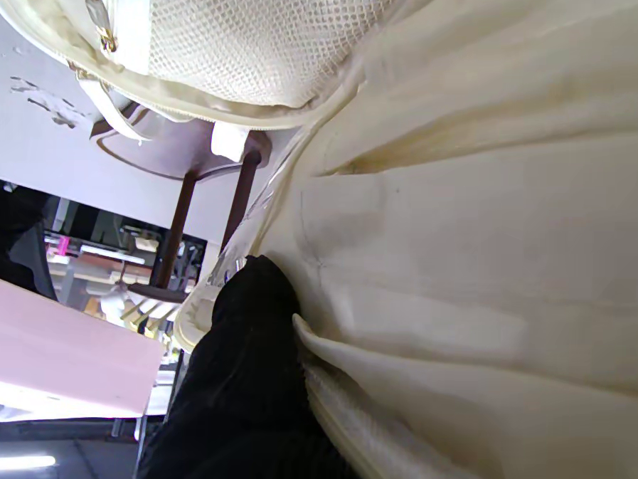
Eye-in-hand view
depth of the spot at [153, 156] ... 49.4 cm
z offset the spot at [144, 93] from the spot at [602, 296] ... 16.1 cm
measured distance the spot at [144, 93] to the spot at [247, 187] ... 19.1 cm
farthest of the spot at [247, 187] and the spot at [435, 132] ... The spot at [247, 187]
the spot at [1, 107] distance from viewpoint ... 43.1 cm
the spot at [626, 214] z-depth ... 5.6 cm
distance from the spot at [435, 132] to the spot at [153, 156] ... 47.1 cm
